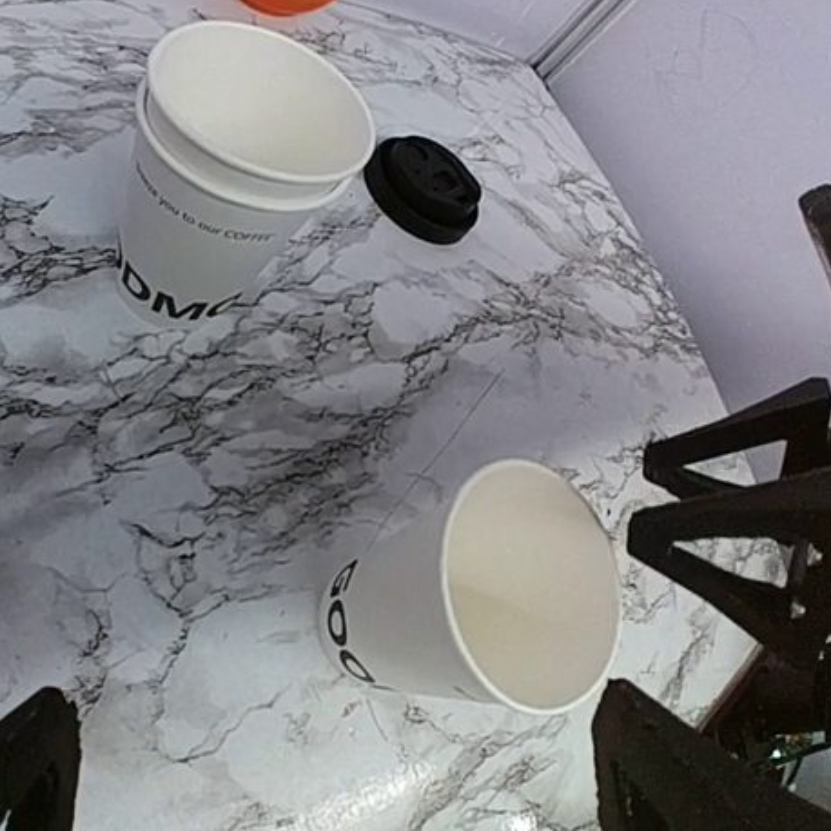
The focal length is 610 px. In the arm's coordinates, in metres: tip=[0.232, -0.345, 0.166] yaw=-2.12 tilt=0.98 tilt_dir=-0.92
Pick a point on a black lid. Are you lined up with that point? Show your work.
Black lid: at (420, 185)
Going straight down, the gripper lands at: (147, 696)
Gap right in the picture ≈ 0.137 m
Gap up in the picture ≈ 0.308 m
Picture right, in the arm's axes = (cos(yaw), sin(yaw)) = (cos(-2.12), sin(-2.12)) = (-0.522, -0.853)
Picture up, in the arm's axes = (-sin(yaw), cos(yaw)) = (0.853, -0.522)
Move = gap right · picture right + gap up · picture up = 0.137 · (-0.522, -0.853) + 0.308 · (0.853, -0.522) = (0.191, -0.278) m
Target = tip + move = (0.232, -0.345) + (0.191, -0.278) = (0.423, -0.623) m
Length of the move = √(0.191² + (-0.278)²) = 0.337 m
Lined up (within 0.02 m)? 0.337 ≥ 0.02, so no
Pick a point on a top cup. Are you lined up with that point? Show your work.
Top cup: at (258, 140)
Going straight down, the gripper lands at: (147, 696)
Gap right in the picture ≈ 0.002 m
Gap up in the picture ≈ 0.211 m
Picture right, in the arm's axes = (cos(yaw), sin(yaw)) = (cos(-2.12), sin(-2.12)) = (-0.522, -0.853)
Picture up, in the arm's axes = (-sin(yaw), cos(yaw)) = (0.853, -0.522)
Move = gap right · picture right + gap up · picture up = 0.002 · (-0.522, -0.853) + 0.211 · (0.853, -0.522) = (0.179, -0.112) m
Target = tip + move = (0.232, -0.345) + (0.179, -0.112) = (0.411, -0.457) m
Length of the move = √(0.179² + (-0.112)²) = 0.211 m
Lined up (within 0.02 m)? 0.211 ≥ 0.02, so no
